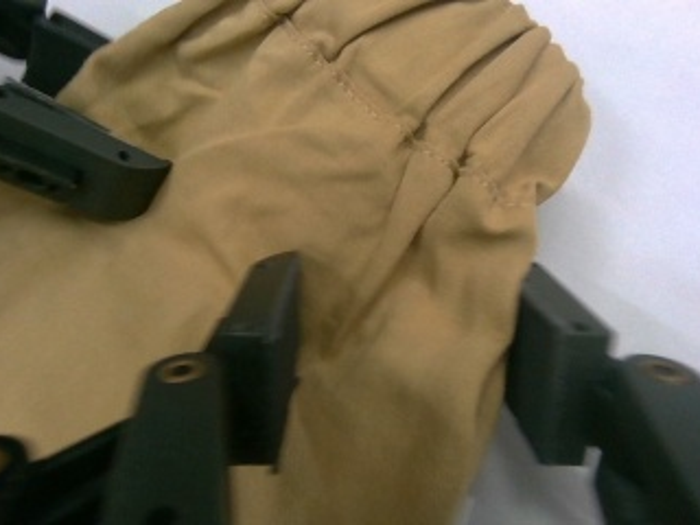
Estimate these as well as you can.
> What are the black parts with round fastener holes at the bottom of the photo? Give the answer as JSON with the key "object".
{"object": "gripper fingers"}
> Which one is more distant from the lens: the point at x=486, y=287 or the point at x=613, y=42?
point at x=613, y=42
> Can you measure the point at x=486, y=287 to the spot at x=377, y=165, in centimetres? Round it.
3
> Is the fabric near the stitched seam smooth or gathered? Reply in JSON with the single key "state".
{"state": "gathered"}
> Which one is closer to the lens, the spot at x=377, y=165 or the point at x=241, y=447, in this image?
point at x=241, y=447
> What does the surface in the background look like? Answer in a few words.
A plain, whitish surface
